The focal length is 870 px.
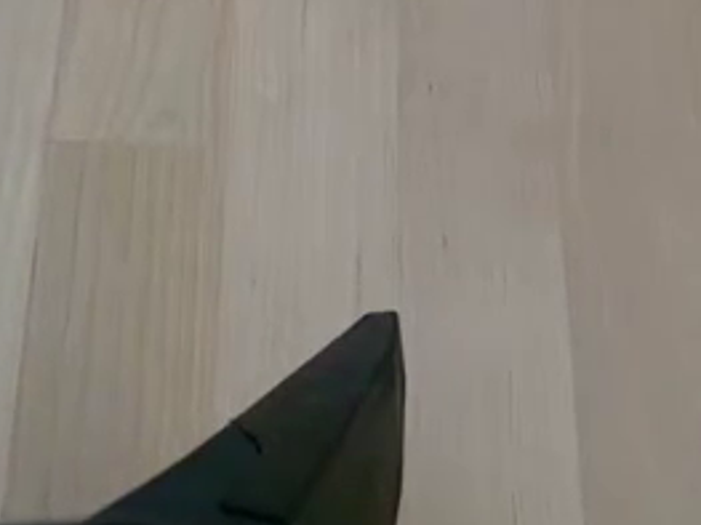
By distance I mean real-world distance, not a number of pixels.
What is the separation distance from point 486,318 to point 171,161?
95 mm

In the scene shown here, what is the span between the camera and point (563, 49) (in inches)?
10.18

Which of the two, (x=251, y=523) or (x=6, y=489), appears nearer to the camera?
(x=251, y=523)

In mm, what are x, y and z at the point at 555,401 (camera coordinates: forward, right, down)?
(231, 56, 37)

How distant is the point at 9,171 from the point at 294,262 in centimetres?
7.8

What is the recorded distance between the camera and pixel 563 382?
23.2cm

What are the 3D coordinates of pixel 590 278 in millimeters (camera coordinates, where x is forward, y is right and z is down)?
(240, 68, 5)

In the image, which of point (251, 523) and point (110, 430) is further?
point (110, 430)

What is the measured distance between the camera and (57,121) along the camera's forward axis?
243 mm

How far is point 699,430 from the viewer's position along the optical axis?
0.230m

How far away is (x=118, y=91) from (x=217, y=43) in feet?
0.099

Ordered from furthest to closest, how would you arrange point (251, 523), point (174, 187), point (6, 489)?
point (174, 187)
point (6, 489)
point (251, 523)

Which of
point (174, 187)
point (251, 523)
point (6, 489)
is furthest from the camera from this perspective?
point (174, 187)

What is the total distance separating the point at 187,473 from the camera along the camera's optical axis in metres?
0.068

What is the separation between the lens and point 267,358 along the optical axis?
0.229 metres

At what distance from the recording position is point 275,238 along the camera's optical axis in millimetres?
238

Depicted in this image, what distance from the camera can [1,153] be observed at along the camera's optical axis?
240mm

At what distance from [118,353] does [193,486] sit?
168 mm

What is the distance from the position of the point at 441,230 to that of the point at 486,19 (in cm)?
7.0

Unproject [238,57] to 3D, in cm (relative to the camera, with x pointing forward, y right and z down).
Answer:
(25.1, -3.1, -5.9)

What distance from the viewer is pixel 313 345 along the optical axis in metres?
0.231

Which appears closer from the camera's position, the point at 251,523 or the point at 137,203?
the point at 251,523

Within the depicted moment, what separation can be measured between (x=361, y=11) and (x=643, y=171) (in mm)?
97
